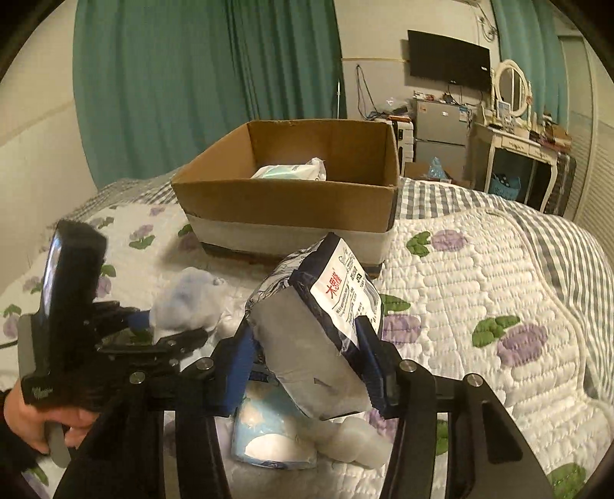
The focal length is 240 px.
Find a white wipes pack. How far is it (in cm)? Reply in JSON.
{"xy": [291, 171], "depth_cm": 28.4}
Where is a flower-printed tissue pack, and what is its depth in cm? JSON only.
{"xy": [318, 326], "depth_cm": 9.6}
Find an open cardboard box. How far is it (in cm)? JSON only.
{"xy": [284, 203], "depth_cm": 18.6}
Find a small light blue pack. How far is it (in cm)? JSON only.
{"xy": [268, 433], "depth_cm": 11.3}
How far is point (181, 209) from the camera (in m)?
0.366
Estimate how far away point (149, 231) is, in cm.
32.3
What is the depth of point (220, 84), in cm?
139.9
